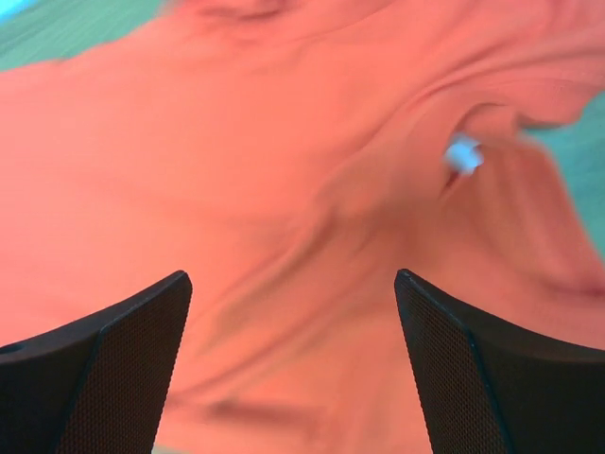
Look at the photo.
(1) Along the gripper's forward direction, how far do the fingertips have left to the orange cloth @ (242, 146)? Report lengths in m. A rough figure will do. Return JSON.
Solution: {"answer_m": 0.12}
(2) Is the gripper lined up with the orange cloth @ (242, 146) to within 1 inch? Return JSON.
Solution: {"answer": false}
